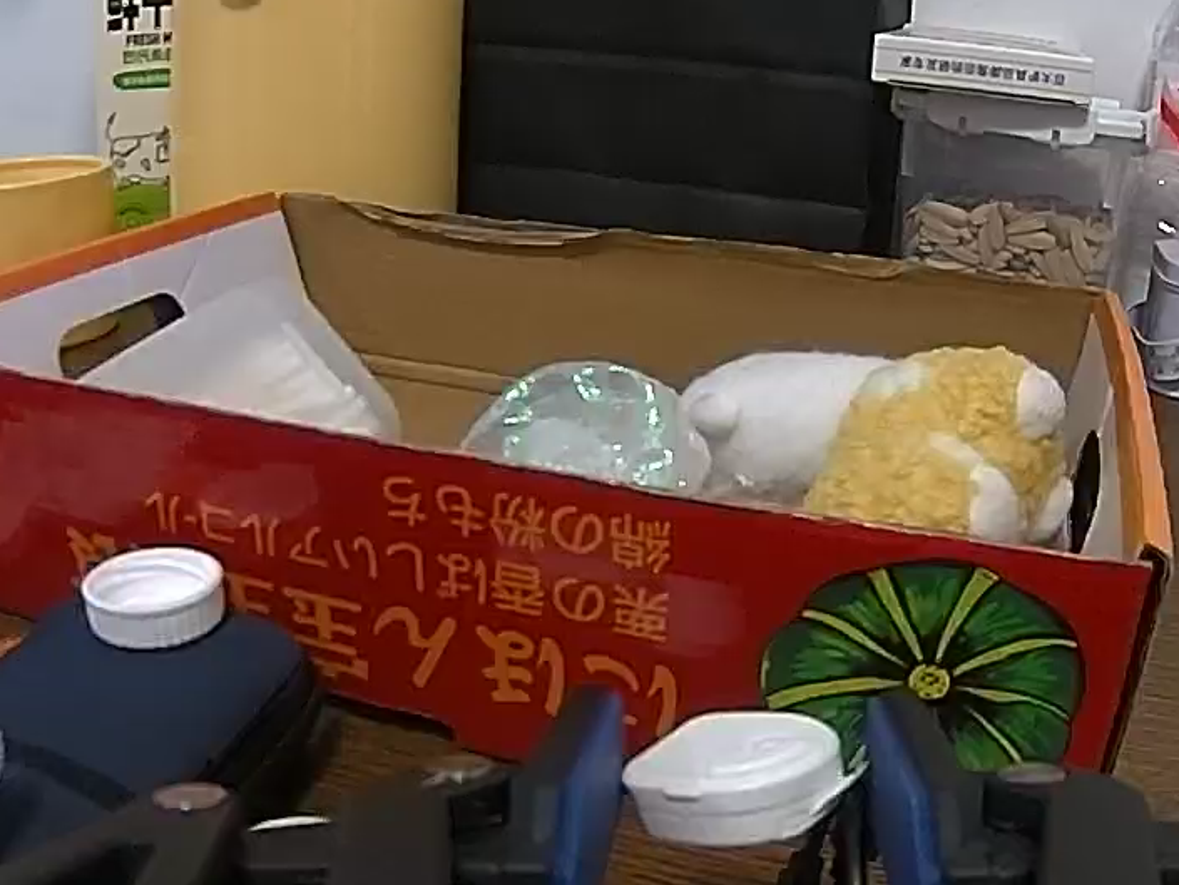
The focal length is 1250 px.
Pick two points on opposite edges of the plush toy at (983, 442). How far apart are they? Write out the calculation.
True size ≈ 6.1 cm
Edge pixels: (843, 420), (1064, 456)
Size in the image = √((1064 - 843)² + (456 - 420)²) = 224 px
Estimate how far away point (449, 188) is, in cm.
55.7
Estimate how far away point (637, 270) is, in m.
0.443
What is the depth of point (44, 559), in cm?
26.6
